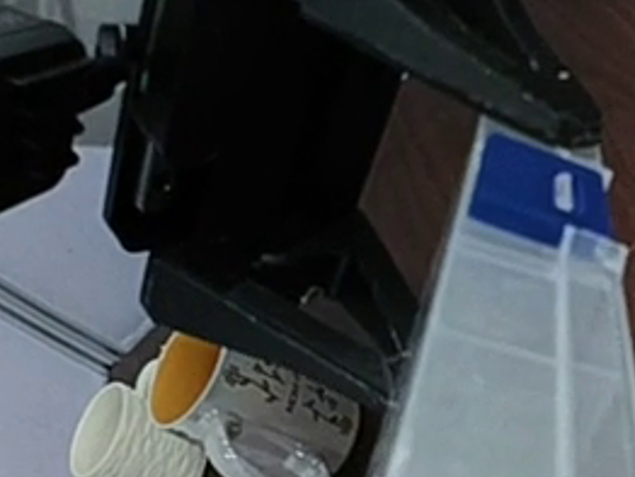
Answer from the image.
measured depth of the point at (478, 165) = 0.113 m
Distance (the point at (384, 345), the point at (255, 439)) = 0.314 m
straight-line distance the point at (415, 398) to the point at (49, 369) = 0.917 m
the point at (415, 398) compared to the point at (255, 439), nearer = the point at (415, 398)
true distance the point at (587, 35) to the point at (44, 71) = 0.507 m
